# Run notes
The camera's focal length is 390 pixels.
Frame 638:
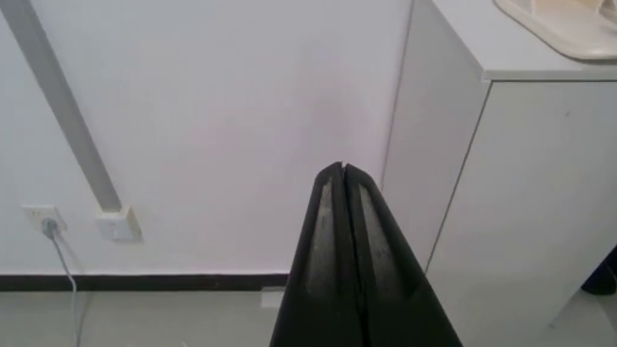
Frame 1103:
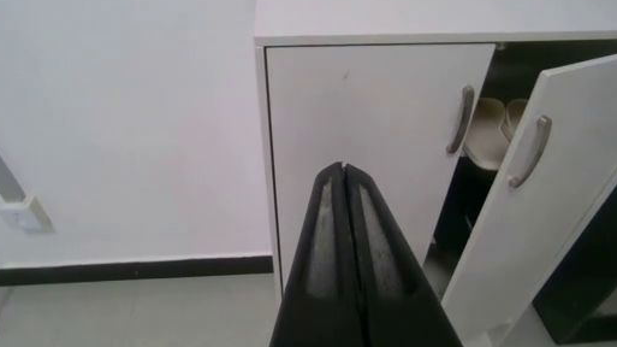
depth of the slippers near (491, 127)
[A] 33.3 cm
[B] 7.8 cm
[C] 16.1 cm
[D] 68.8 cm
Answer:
D
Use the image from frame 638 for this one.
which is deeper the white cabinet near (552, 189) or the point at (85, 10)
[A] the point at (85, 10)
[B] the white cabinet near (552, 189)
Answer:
A
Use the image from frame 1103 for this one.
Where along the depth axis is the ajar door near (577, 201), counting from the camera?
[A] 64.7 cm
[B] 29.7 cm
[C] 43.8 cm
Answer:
A
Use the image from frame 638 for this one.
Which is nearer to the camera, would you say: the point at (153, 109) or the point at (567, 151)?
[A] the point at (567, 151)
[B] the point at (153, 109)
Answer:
A
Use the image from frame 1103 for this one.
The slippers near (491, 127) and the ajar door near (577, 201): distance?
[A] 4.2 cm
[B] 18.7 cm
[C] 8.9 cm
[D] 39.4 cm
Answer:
B
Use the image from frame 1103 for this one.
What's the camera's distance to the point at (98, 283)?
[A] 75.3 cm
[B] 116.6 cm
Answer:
B
